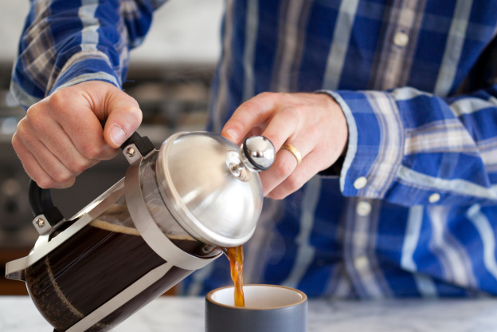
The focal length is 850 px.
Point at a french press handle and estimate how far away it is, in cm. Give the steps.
Position in the image: (45, 197)
Endpoints: (31, 210), (147, 138)
Size in the image = √((147 - 31)² + (210 - 138)²) = 137 px
Physical size ≈ 11.4 cm
Distance = focal length · physical size / size in the image = 850 · 11.4 / 137 = 70.7 cm
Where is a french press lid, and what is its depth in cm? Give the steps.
Position in the image: (213, 184)
Endpoints: (174, 135), (252, 234)
Size in the image = √((252 - 174)² + (234 - 135)²) = 126 px
Physical size ≈ 9.3 cm
Distance = focal length · physical size / size in the image = 850 · 9.3 / 126 = 62.7 cm
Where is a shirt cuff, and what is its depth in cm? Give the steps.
Position in the image: (370, 142)
Endpoints: (369, 91), (371, 198)
Size in the image = √((371 - 369)² + (198 - 91)²) = 107 px
Physical size ≈ 10.2 cm
Distance = focal length · physical size / size in the image = 850 · 10.2 / 107 = 81.0 cm
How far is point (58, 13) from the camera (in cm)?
90.3
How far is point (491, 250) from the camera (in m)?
1.00
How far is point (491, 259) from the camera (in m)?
1.00
